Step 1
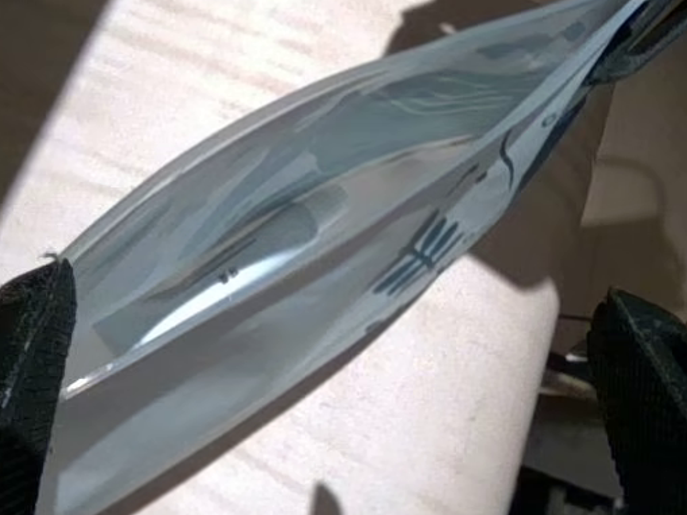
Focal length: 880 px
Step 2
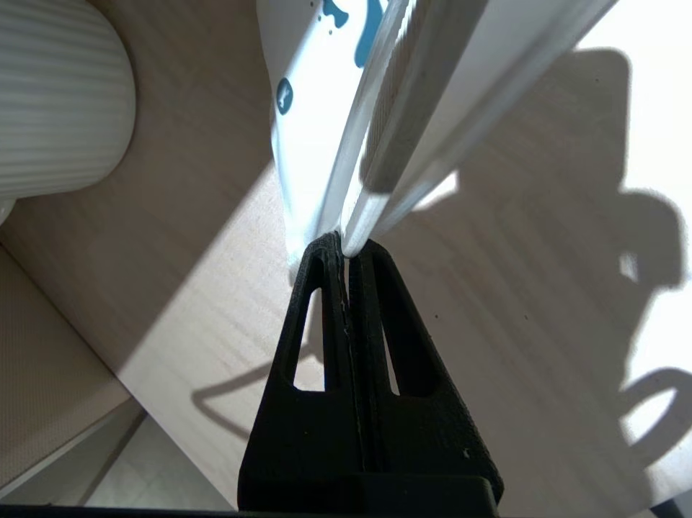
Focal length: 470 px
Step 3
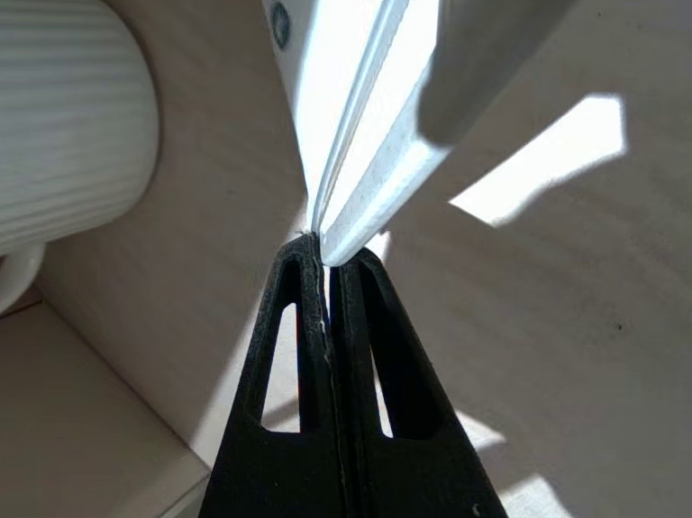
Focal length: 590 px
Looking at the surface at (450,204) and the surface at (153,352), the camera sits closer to the surface at (450,204).
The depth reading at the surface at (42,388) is 25 cm.
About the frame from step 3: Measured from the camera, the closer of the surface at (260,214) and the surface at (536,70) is the surface at (536,70).
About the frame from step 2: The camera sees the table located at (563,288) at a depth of 17 cm.
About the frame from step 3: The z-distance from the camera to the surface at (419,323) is 18 cm.
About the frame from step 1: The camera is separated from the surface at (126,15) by 35 cm.
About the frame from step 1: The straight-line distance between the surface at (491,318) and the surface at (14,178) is 18 cm.
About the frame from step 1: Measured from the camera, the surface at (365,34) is 37 cm away.
